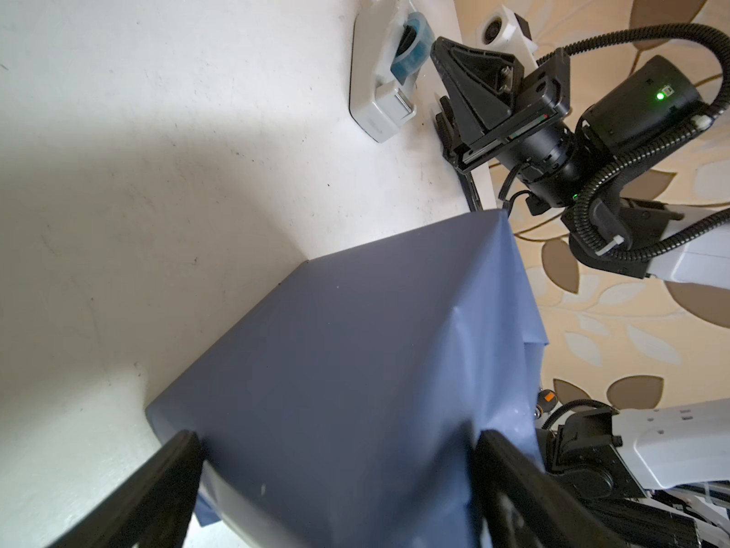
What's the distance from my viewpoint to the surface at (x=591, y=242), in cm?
Depth: 30.1 cm.

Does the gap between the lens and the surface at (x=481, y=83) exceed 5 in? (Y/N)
Y.

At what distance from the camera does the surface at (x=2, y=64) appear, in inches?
About 4.1 in.

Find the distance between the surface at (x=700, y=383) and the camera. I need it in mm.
Around 605 mm.

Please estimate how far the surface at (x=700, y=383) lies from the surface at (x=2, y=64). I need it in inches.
Somewhere around 36.6 in.

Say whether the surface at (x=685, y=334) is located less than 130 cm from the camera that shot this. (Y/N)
Y.

